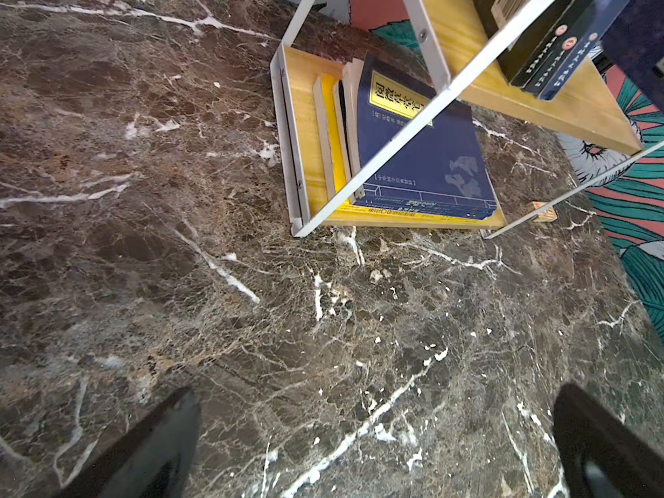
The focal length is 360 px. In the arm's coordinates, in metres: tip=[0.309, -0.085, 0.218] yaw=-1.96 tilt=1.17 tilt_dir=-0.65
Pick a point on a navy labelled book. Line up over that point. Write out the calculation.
Navy labelled book: at (433, 180)
Going straight down, the gripper lands at: (202, 452)
Error right in the image ≈ 0.152 m
Error up in the image ≈ 0.217 m
Image right, in the arm's axes = (cos(yaw), sin(yaw)) = (cos(-1.96), sin(-1.96)) = (-0.379, -0.925)
Image up, in the arm's axes = (-sin(yaw), cos(yaw)) = (0.925, -0.379)
Move = error right × image right + error up × image up = 0.152 × (-0.379, -0.925) + 0.217 × (0.925, -0.379) = (0.143, -0.223) m
New position = tip + move = (0.309, -0.085) + (0.143, -0.223) = (0.452, -0.308) m
Distance to move = √(0.143² + (-0.223)²) = 0.265 m
Already lined up (within 0.02 m)? 0.265 ≥ 0.02, so no
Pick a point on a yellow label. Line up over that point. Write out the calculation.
Yellow label: at (393, 97)
Going straight down, the gripper lands at: (202, 452)
Error right in the image ≈ 0.092 m
Error up in the image ≈ 0.277 m
Image right, in the arm's axes = (cos(yaw), sin(yaw)) = (cos(-1.96), sin(-1.96)) = (-0.379, -0.925)
Image up, in the arm's axes = (-sin(yaw), cos(yaw)) = (0.925, -0.379)
Move = error right × image right + error up × image up = 0.092 × (-0.379, -0.925) + 0.277 × (0.925, -0.379) = (0.221, -0.190) m
New position = tip + move = (0.309, -0.085) + (0.221, -0.190) = (0.530, -0.275) m
Distance to move = √(0.221² + (-0.190)²) = 0.291 m
Already lined up (within 0.02 m)? 0.291 ≥ 0.02, so no
